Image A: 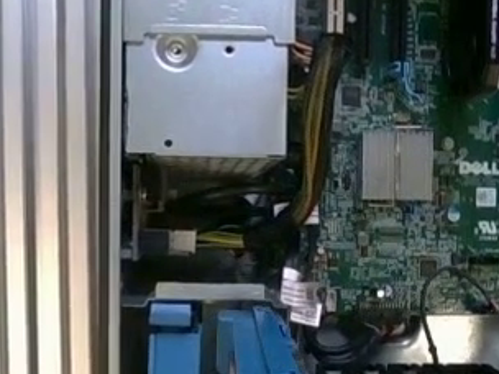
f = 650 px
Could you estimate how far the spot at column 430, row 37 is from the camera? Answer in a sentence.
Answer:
Measured from the camera, the spot at column 430, row 37 is 16.4 in away.
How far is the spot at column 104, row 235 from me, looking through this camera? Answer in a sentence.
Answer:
From the lens, the spot at column 104, row 235 is about 9.7 in away.
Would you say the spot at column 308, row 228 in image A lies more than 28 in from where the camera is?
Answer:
No
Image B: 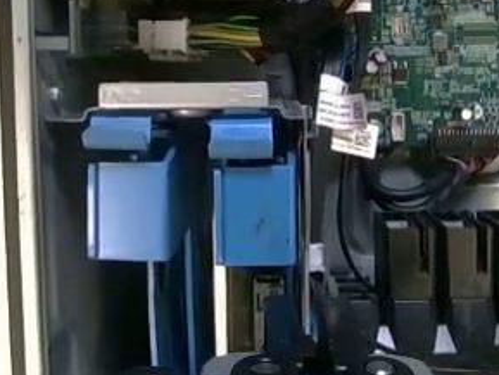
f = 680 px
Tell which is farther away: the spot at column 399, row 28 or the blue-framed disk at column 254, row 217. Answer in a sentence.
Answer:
Ranking the spot at column 399, row 28 and the blue-framed disk at column 254, row 217 by depth, the farther comes out as the spot at column 399, row 28.
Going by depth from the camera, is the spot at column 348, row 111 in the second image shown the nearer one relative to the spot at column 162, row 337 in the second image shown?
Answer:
No
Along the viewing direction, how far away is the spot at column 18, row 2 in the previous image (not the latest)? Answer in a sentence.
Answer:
The range from the camera to the spot at column 18, row 2 in the previous image (not the latest) is 16.6 in.
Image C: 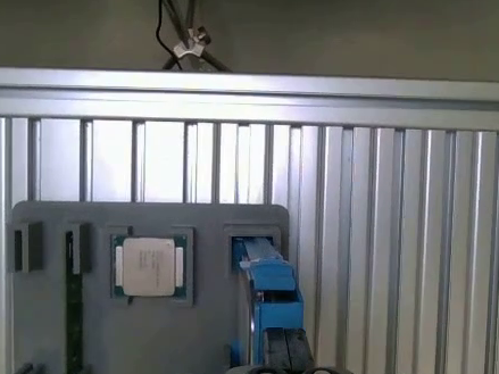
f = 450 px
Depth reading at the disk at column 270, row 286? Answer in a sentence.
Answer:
The distance from the camera to the disk at column 270, row 286 is 6.9 in.
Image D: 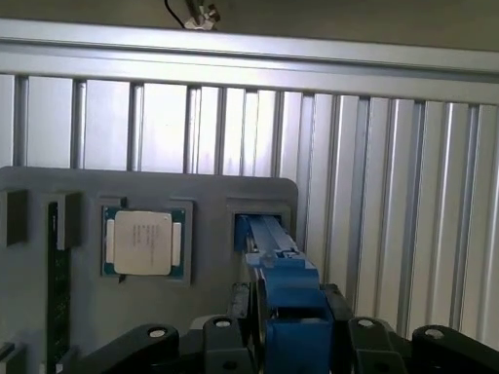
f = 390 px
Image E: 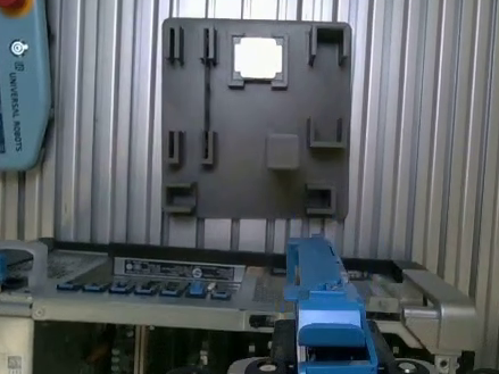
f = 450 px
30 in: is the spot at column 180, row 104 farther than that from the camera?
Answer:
No
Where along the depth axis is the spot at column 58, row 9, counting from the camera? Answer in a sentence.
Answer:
The spot at column 58, row 9 is at a depth of 19.9 in.
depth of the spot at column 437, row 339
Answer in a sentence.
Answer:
The camera depth at the spot at column 437, row 339 is 13.1 in.
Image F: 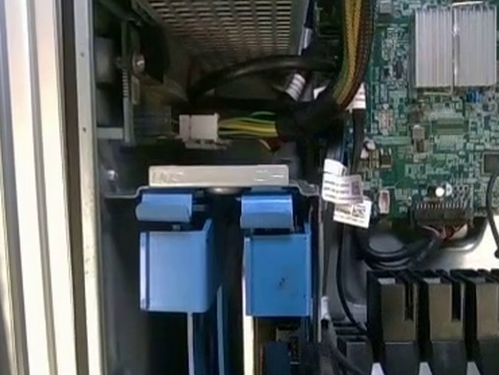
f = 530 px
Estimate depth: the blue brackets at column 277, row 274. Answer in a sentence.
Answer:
The blue brackets at column 277, row 274 lie at roughly 6.6 in from the camera.
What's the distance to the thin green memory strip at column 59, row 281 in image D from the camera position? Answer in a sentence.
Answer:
The thin green memory strip at column 59, row 281 in image D is at a depth of 10.0 in.
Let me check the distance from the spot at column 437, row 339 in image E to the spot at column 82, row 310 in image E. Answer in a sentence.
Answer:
The spot at column 437, row 339 in image E and the spot at column 82, row 310 in image E sit about 10.7 in from each other.
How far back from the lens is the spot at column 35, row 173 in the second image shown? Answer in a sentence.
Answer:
Looking through the camera, the spot at column 35, row 173 in the second image shown is about 6.6 in away.
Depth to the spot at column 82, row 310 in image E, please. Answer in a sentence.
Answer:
The distance from the camera to the spot at column 82, row 310 in image E is 13.6 in.
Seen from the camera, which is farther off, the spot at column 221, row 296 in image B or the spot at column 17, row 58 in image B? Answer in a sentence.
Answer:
Comparing how far the spot at column 221, row 296 in image B and the spot at column 17, row 58 in image B are from the camera, the farther is the spot at column 221, row 296 in image B.
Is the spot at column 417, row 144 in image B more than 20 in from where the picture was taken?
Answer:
No
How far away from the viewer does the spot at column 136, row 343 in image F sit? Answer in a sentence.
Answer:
The camera is separated from the spot at column 136, row 343 in image F by 7.4 in.
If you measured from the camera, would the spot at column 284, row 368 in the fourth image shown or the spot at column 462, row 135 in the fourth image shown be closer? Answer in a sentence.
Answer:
Depth-wise, of the spot at column 284, row 368 in the fourth image shown and the spot at column 462, row 135 in the fourth image shown, the nearer is the spot at column 284, row 368 in the fourth image shown.
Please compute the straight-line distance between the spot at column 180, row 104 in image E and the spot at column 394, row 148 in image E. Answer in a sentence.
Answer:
Taking depth into account, the spot at column 180, row 104 in image E and the spot at column 394, row 148 in image E are 9.5 in apart.
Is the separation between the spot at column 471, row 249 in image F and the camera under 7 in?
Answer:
No
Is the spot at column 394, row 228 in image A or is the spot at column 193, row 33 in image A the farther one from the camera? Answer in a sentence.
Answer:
Looking at the spot at column 394, row 228 in image A and the spot at column 193, row 33 in image A, the one further back is the spot at column 394, row 228 in image A.
